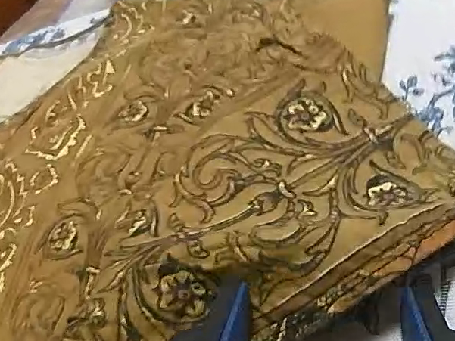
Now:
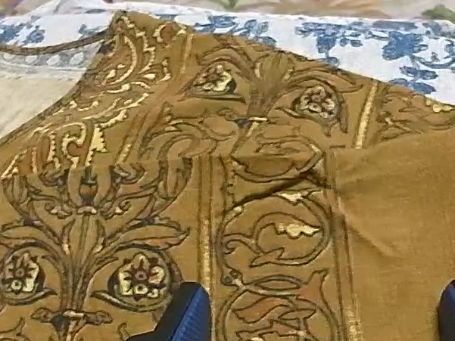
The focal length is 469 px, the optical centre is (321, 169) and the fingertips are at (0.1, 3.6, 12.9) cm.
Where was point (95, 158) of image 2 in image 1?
[109, 77]
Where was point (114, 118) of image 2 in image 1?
[119, 53]
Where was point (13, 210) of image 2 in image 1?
[60, 124]
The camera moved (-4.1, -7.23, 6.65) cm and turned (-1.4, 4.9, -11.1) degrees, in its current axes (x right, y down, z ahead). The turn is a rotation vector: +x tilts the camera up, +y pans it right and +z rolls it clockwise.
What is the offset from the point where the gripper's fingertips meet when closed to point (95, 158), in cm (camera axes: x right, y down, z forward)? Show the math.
Same point in image 1: (109, 77)
Lens distortion: too large to triangulate
Depth ≈ 14.9 cm
Right of the camera ≈ -7.9 cm
Down from the camera ≈ -0.4 cm
From the fingertips = (right, down, depth) − fingertips = (-7.9, -0.4, 14.9) − (0.1, 3.6, 12.9) = (-8.0, -4.0, 2.0) cm
Between the fingers? no
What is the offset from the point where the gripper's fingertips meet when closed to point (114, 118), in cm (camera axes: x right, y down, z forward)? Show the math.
Same point in image 1: (119, 53)
Lens distortion: too large to triangulate
Depth ≈ 16.1 cm
Right of the camera ≈ -7.7 cm
Down from the camera ≈ -1.9 cm
From the fingertips = (right, down, depth) − fingertips = (-7.7, -1.9, 16.1) − (0.1, 3.6, 12.9) = (-7.8, -5.5, 3.2) cm
Between the fingers? no
